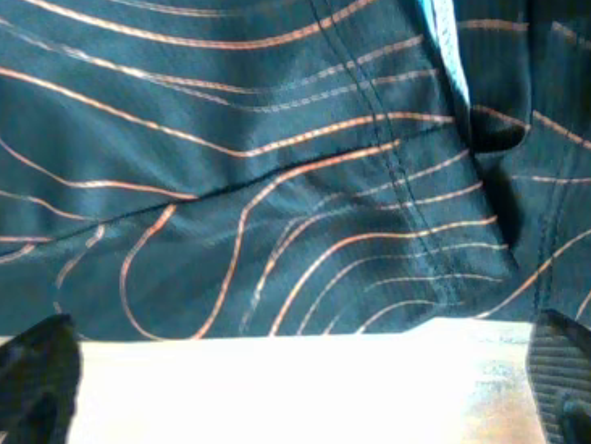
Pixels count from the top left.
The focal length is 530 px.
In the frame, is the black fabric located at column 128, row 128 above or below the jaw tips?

The black fabric located at column 128, row 128 appears above the jaw tips in the frame.

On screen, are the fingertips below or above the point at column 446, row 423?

In the 2D image, the fingertips are above the point at column 446, row 423.

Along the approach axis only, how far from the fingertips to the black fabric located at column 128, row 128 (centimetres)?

Close to 6.0 cm.

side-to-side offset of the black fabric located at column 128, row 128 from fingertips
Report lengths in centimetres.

Roughly 4.7 cm to the left for the black fabric located at column 128, row 128.

